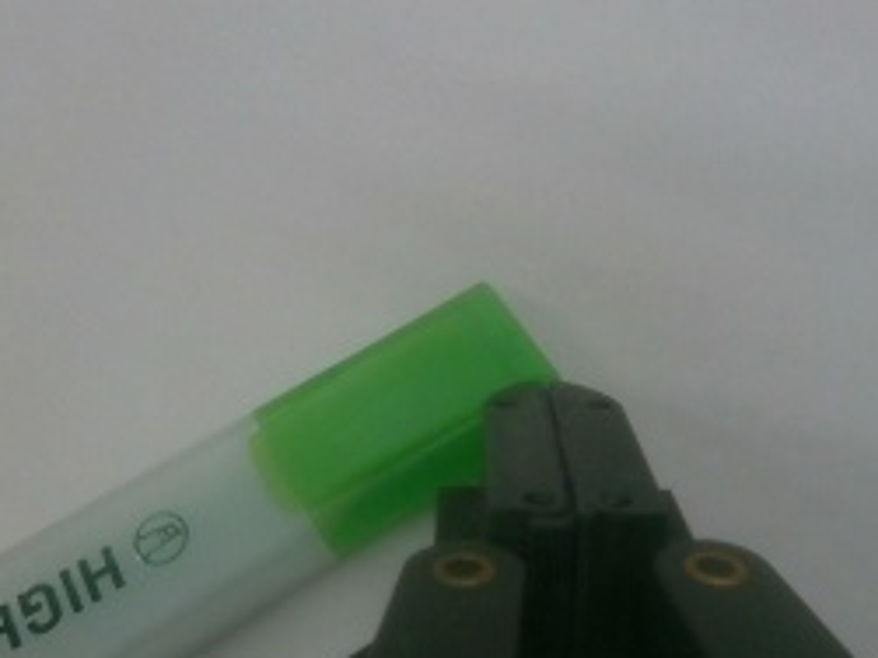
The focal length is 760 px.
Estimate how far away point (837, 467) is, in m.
0.12
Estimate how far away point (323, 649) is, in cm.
10.8
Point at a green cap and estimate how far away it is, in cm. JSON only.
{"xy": [369, 435], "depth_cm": 11.1}
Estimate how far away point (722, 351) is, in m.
0.12
